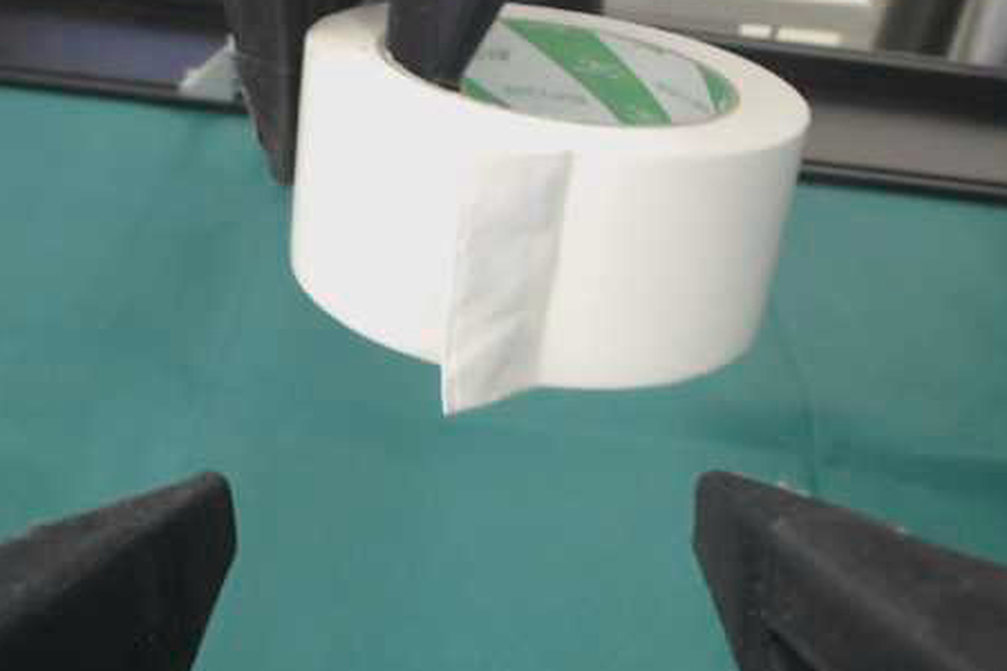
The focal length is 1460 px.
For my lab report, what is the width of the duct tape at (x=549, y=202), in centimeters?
10.3 centimeters

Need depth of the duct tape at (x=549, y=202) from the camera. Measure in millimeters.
It's roughly 271 millimeters from the lens.

